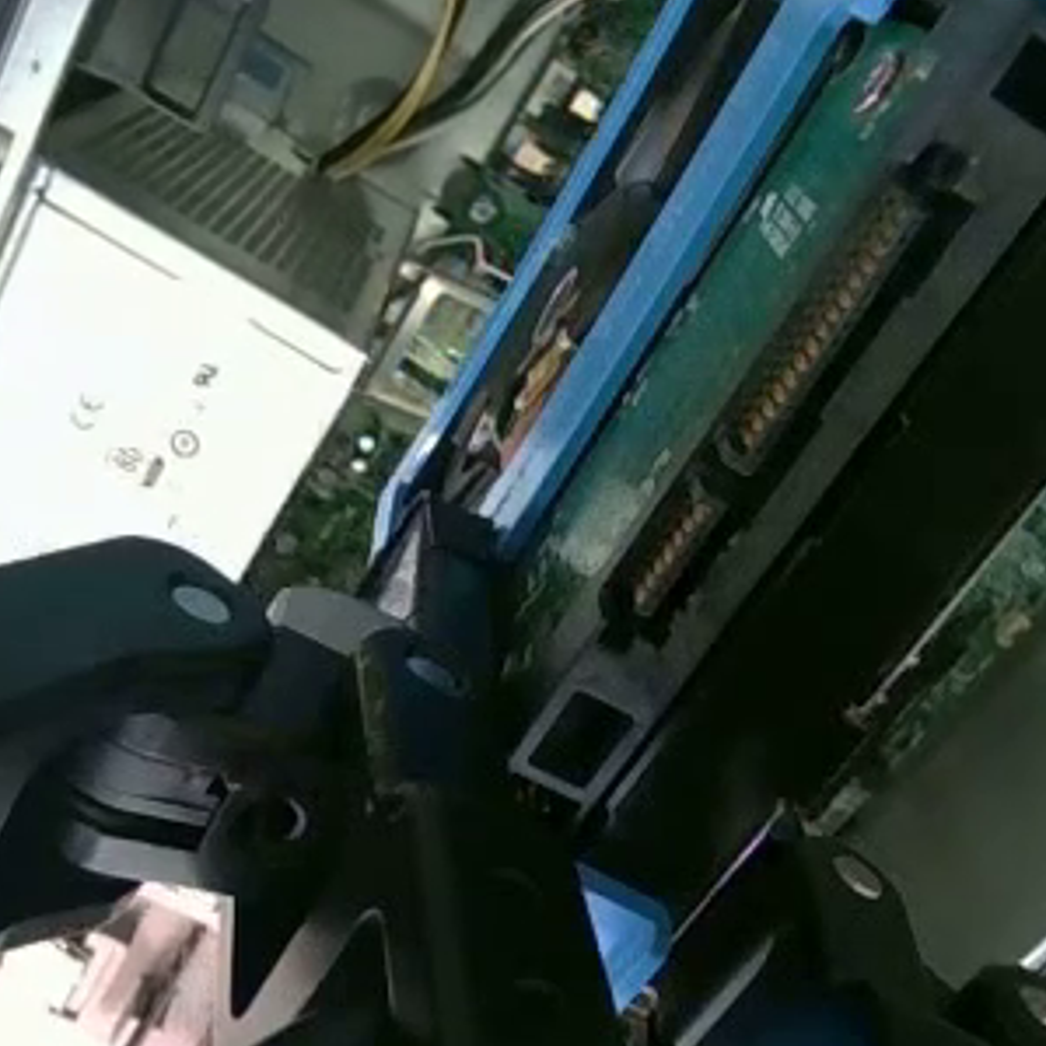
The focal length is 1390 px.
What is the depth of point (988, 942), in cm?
40.4
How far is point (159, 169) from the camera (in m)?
0.33
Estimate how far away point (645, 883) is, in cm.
14.1
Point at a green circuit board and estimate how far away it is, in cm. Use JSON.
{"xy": [792, 229], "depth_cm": 12.6}
